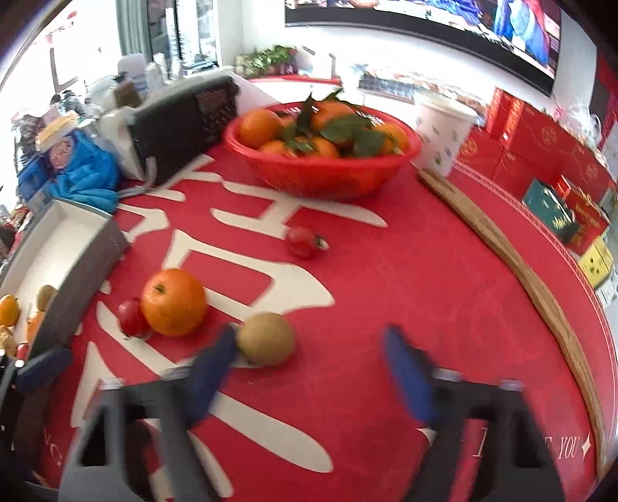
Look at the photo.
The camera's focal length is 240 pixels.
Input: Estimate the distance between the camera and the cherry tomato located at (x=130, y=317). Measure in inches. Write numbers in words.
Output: Four inches
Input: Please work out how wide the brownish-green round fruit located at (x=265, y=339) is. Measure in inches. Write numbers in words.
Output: One inch
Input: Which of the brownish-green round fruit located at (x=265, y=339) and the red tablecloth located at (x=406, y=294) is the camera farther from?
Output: The red tablecloth
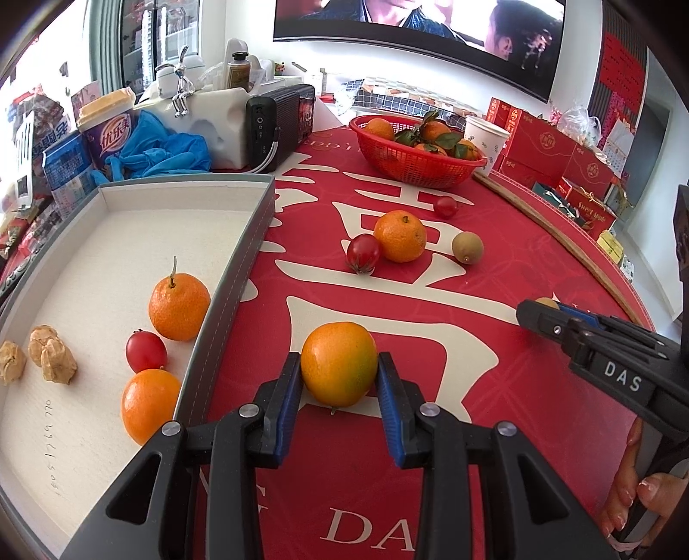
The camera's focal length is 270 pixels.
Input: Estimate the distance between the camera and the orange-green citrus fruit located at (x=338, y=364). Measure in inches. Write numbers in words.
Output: Four inches
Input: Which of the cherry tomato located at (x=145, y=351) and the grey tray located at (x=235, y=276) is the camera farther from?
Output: The grey tray
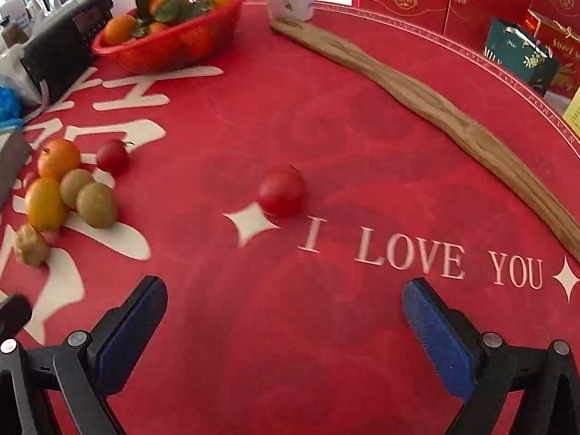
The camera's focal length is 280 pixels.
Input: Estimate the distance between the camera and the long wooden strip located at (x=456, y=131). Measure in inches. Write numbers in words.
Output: Six inches
